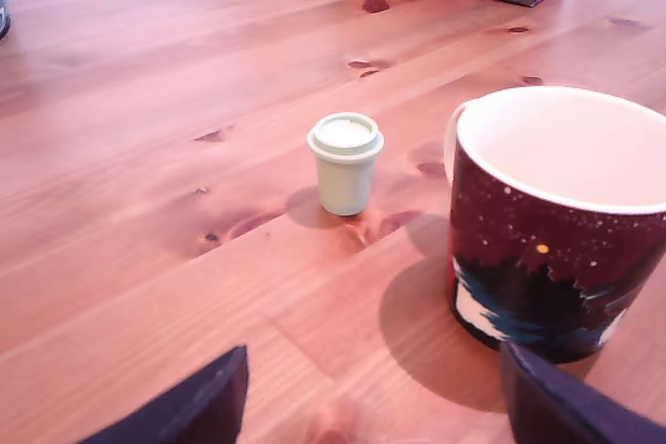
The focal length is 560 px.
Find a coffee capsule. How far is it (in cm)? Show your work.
Pixel: (346, 164)
Edges: (339, 113), (362, 211)
Size in the image = √((362 - 339)² + (211 - 113)²) = 101 px
Physical size ≈ 5.0 cm
Distance = focal length · physical size / size in the image = 560 · 5.0 / 101 = 27.7 cm
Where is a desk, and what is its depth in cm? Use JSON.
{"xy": [136, 118], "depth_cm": 35.4}
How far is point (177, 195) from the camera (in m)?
0.293
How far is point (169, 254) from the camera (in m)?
0.258
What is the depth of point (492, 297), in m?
0.204
